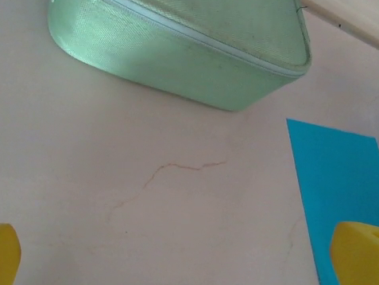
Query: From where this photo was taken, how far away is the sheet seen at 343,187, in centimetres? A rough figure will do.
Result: 40 centimetres
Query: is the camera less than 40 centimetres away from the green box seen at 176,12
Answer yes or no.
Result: Yes
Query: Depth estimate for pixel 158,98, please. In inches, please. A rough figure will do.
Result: 11 inches
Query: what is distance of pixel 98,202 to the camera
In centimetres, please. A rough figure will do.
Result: 23 centimetres
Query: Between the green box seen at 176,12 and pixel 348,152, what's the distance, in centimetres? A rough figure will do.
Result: 33 centimetres
